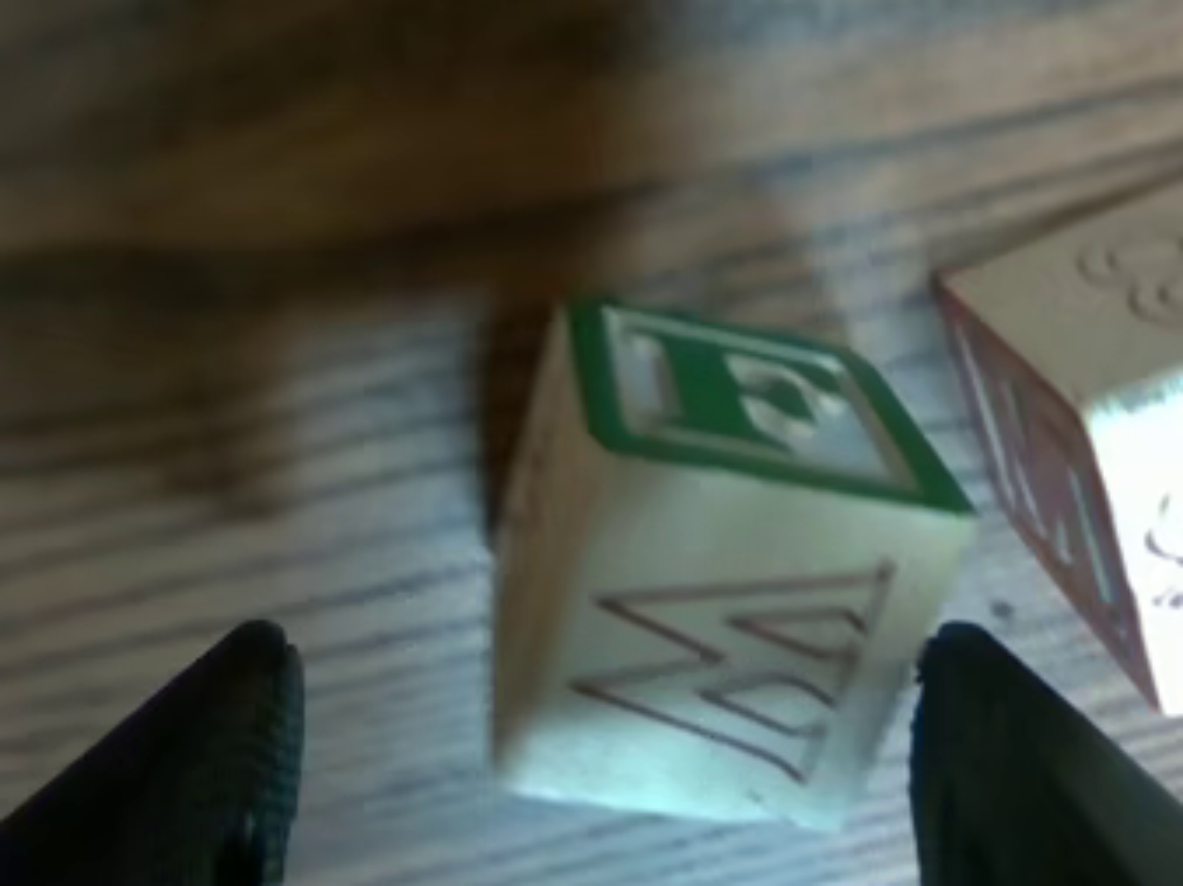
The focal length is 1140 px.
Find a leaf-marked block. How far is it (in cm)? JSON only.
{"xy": [733, 537], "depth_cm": 8.0}
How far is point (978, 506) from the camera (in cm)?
11.6
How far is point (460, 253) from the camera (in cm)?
10.2
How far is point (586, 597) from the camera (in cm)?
8.1
